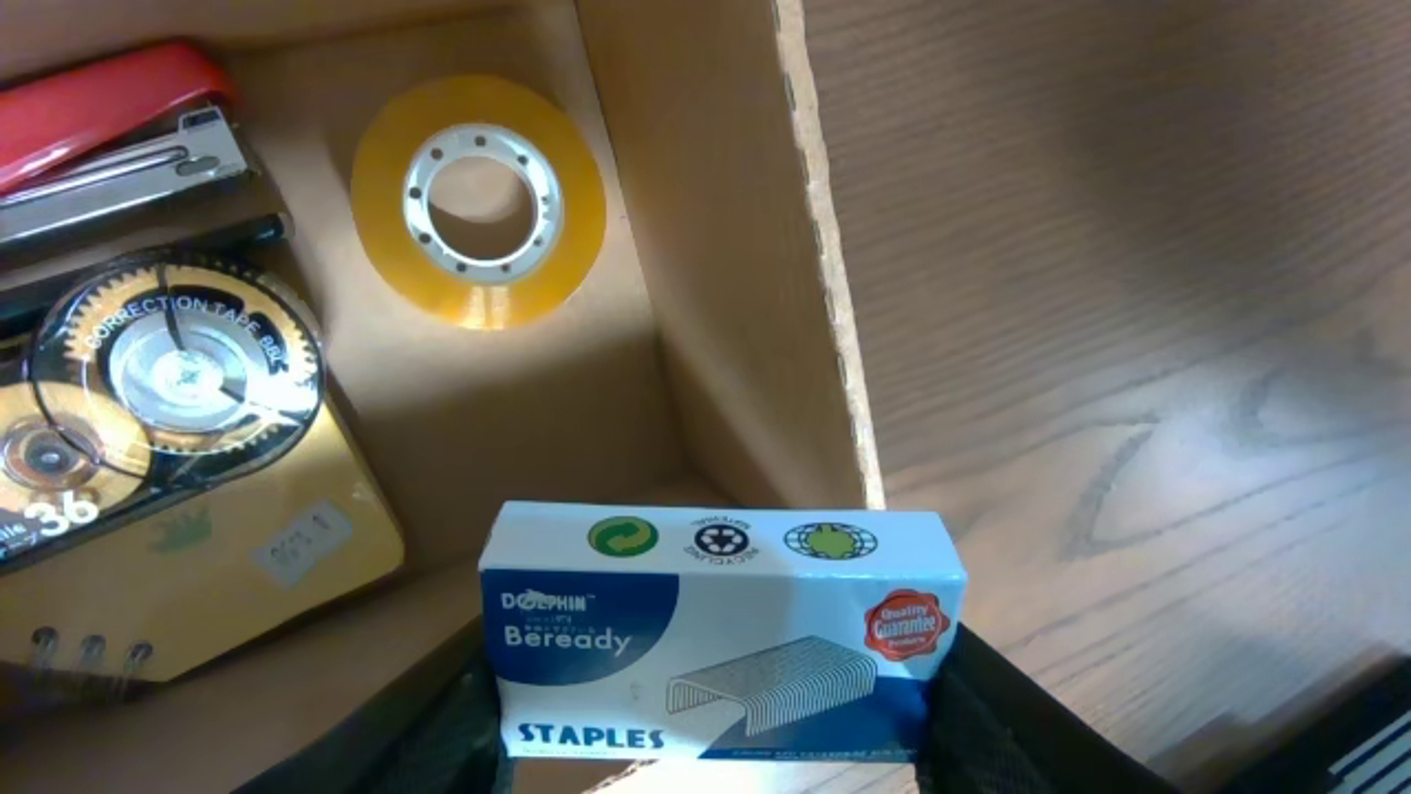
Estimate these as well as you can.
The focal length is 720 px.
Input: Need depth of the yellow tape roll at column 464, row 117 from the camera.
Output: 15.7 centimeters
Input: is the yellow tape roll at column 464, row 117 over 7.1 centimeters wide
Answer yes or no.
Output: no
